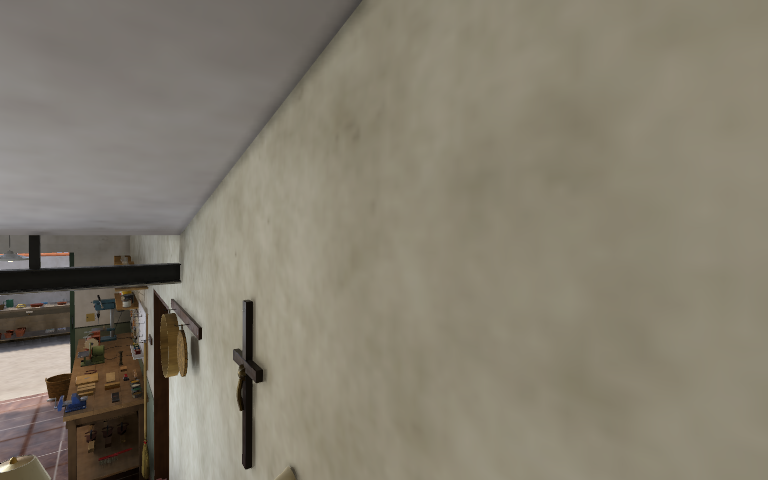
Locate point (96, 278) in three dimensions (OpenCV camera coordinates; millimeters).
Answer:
(-1576, 211, 2011)

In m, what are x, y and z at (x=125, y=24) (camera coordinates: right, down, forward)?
(-0.462, -0.385, 0.656)

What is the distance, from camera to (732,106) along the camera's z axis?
0.914ft

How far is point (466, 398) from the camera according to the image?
19.07 inches

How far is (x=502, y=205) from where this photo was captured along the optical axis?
0.439 metres

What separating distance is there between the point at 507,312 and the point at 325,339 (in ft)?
1.528

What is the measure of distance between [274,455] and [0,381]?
814.9 centimetres

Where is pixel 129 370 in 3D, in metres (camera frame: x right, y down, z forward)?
(-3.086, 1.582, 4.448)

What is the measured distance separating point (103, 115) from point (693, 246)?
1.183 meters

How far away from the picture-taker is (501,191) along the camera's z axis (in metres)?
0.440

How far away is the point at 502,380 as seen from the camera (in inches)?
17.34

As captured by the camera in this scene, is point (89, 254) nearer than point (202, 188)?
No

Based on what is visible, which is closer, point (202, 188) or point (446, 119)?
point (446, 119)

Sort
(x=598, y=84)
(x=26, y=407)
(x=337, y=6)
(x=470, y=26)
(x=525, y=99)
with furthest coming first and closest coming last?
1. (x=26, y=407)
2. (x=337, y=6)
3. (x=470, y=26)
4. (x=525, y=99)
5. (x=598, y=84)

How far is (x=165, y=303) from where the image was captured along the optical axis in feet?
9.149

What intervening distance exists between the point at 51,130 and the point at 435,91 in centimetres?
103.6

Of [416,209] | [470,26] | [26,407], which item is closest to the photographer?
[470,26]

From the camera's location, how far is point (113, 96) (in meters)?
0.851

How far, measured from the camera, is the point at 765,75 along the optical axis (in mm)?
265

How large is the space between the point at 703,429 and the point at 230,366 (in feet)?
4.613

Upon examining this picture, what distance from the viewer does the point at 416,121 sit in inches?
21.96

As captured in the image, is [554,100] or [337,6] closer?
[554,100]

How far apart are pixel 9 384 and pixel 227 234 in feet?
24.970
